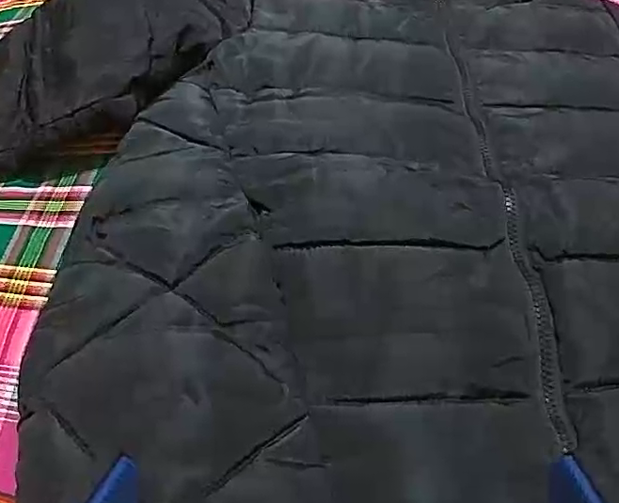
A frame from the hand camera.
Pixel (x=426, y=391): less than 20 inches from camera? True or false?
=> True
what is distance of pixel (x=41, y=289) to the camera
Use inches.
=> Measured from the camera, pixel (x=41, y=289) is 12.7 inches away.
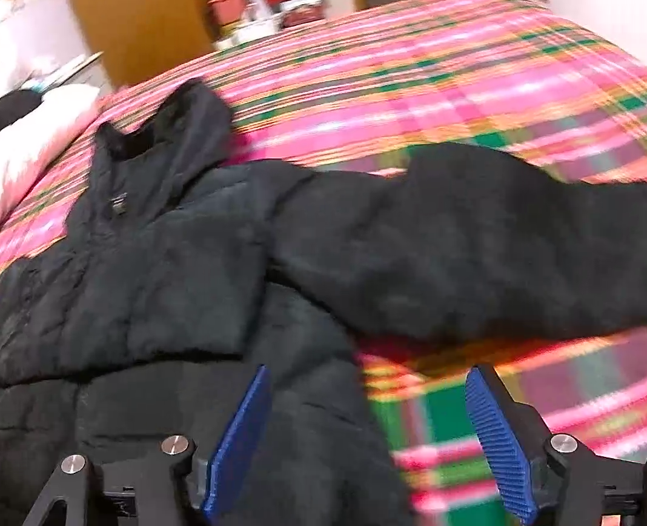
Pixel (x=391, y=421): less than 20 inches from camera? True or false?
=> True
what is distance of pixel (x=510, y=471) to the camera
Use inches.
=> Measured from the camera, pixel (x=510, y=471) is 2.7 inches away.
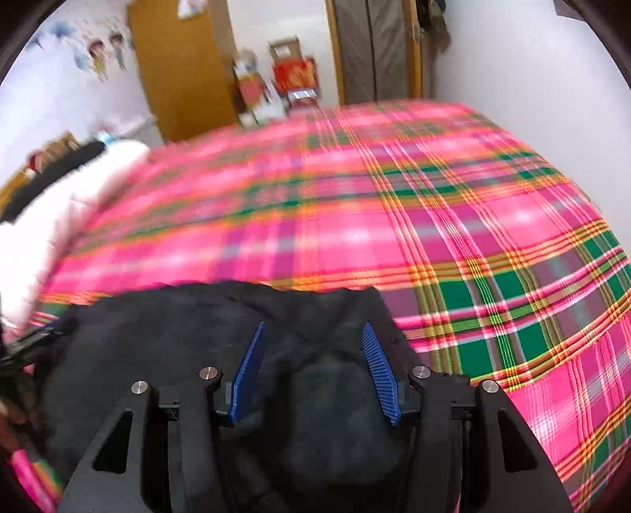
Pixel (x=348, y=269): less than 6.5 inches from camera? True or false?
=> False
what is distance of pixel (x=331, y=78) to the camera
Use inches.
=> Measured from the camera, pixel (x=331, y=78) is 73.4 inches away.
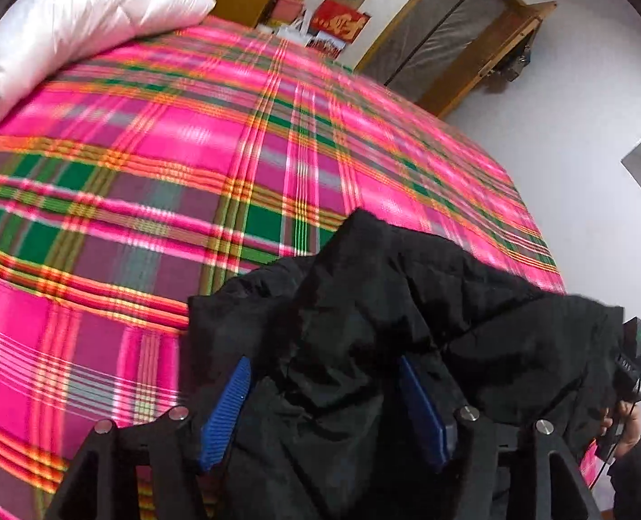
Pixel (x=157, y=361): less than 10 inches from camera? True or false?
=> True
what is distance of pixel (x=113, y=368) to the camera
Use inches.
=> Measured from the camera, pixel (x=113, y=368) is 5.2 inches away.
